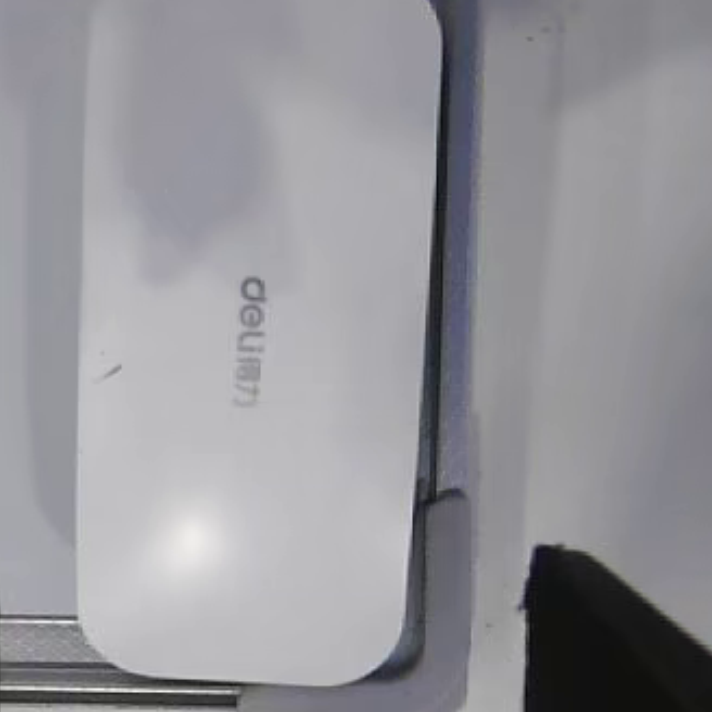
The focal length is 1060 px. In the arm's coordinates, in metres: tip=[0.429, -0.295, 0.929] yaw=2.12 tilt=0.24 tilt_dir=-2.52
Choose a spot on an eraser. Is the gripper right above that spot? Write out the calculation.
Eraser: at (257, 318)
Where the gripper would land: (254, 468)
Error right in the image ≈ 0.000 m
Error up in the image ≈ 0.027 m
Image right, in the arm's axes = (cos(yaw), sin(yaw)) = (cos(2.12), sin(2.12)) = (-0.522, 0.853)
Image up, in the arm's axes = (-sin(yaw), cos(yaw)) = (-0.853, -0.522)
Move = error right × image right + error up × image up = 0.000 × (-0.522, 0.853) + 0.027 × (-0.853, -0.522) = (-0.023, -0.014) m
Target = tip + move = (0.429, -0.295) + (-0.023, -0.014) = (0.406, -0.309) m
Distance to move = √((-0.023)² + (-0.014)²) = 0.027 m
Lined up (within 0.02 m)? 0.027 ≥ 0.02, so no
